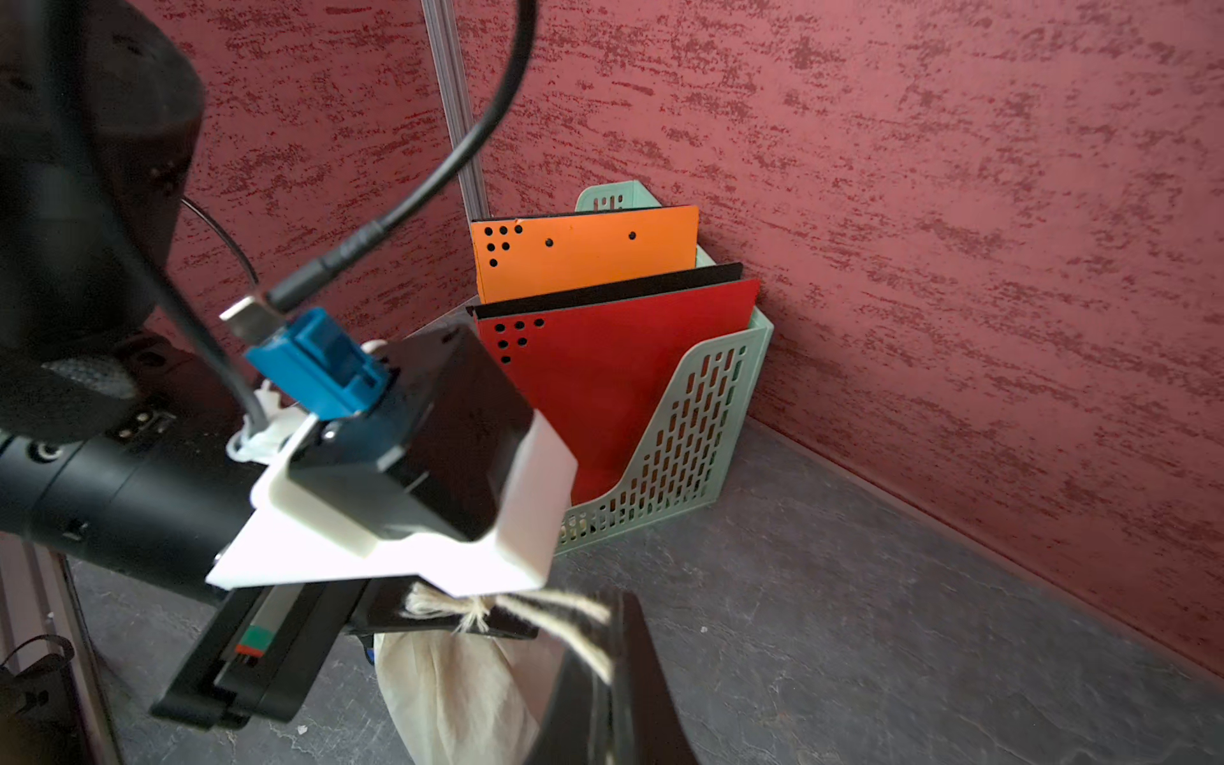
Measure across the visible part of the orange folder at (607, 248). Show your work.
Real size ≈ 23.3 cm
Edge pixels: (476, 262), (696, 240)
Size in the image = √((696 - 476)² + (262 - 240)²) = 221 px
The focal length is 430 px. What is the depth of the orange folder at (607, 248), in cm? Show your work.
Depth = focal length · real size / size in the image = 430 · 23.3 / 221 = 45.3 cm
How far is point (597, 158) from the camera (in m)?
0.62
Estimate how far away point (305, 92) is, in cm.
57.5
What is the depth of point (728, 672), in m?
0.44
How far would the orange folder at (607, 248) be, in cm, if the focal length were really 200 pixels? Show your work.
Depth = focal length · real size / size in the image = 200 · 23.3 / 221 = 21.1 cm
